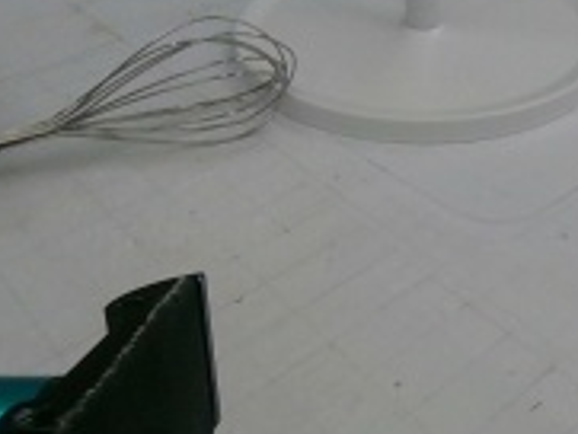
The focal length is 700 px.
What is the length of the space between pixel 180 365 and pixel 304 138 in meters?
0.253

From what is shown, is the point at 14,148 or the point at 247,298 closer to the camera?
the point at 247,298

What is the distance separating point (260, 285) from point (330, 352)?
1.70 inches

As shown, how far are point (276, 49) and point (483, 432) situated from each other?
0.250 m

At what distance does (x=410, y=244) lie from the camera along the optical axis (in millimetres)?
270

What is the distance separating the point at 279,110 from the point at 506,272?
5.97 inches

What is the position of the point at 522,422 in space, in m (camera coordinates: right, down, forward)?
(0.071, 0.063, 0.201)

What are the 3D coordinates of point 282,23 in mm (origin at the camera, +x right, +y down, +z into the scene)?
(-1, -109, 411)

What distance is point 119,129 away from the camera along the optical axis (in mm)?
357

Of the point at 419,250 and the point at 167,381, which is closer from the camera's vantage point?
the point at 167,381

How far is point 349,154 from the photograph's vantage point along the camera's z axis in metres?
0.321

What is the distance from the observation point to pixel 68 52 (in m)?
0.427

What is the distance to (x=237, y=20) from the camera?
16.37 inches

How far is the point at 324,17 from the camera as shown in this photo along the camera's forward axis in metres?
0.412

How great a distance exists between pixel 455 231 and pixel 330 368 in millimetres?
83

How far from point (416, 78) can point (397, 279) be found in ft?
0.439

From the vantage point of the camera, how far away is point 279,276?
264 millimetres

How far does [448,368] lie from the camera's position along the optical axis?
0.220m

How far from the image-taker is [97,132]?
356 mm

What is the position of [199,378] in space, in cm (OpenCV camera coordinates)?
(-1.2, 2.2, 9.4)

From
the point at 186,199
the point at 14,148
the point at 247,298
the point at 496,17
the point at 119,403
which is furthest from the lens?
the point at 496,17

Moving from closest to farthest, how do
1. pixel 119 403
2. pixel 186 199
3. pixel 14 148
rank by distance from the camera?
1. pixel 119 403
2. pixel 186 199
3. pixel 14 148

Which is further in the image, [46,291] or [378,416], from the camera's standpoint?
[46,291]
